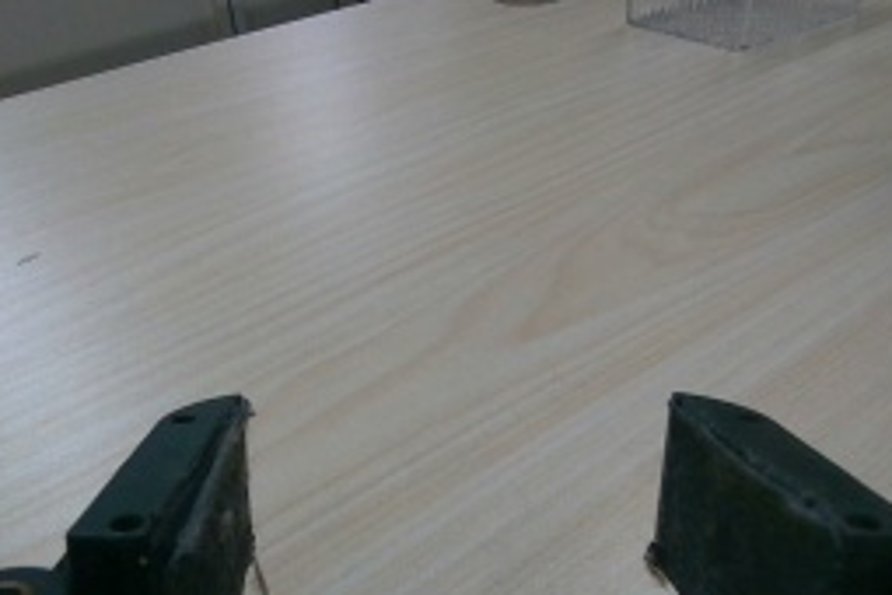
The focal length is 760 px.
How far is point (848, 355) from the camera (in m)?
0.194
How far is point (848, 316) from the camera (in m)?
0.206
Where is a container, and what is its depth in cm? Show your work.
Position in the image: (736, 12)
Opposite edges: (627, 10), (858, 10)
Apparent size = 858 - 627 = 231 px
True size ≈ 11.7 cm
Depth = focal length × true size / apparent size = 760 × 11.7 / 231 = 38.5 cm
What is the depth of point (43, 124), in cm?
37.4
